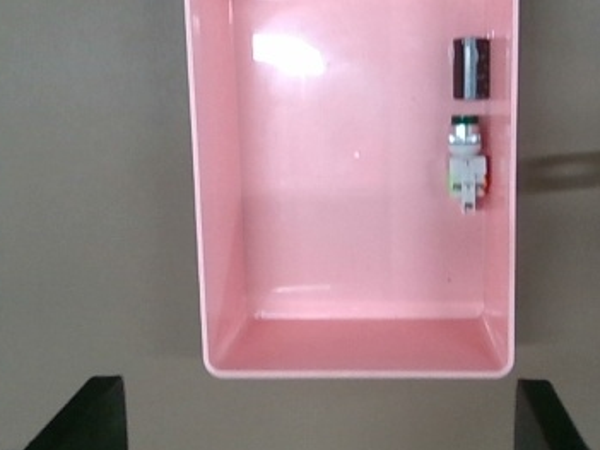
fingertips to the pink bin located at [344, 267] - 17.4 inches.
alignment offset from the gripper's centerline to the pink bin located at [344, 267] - Left: 0.3 inches, down: 2.6 inches.
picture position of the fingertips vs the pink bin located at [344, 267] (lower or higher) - Lower.
